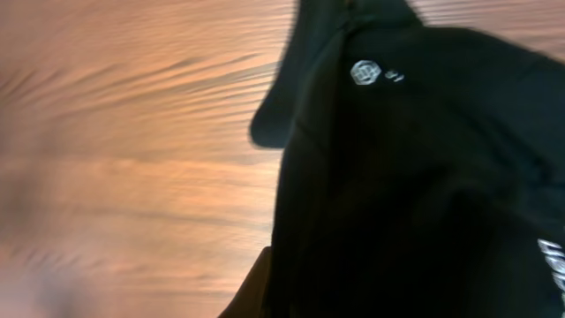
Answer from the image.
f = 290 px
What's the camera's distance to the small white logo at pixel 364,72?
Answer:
Around 28.0 cm.
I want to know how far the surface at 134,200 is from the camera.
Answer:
Around 39.0 cm.
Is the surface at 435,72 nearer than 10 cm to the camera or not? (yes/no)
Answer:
No.
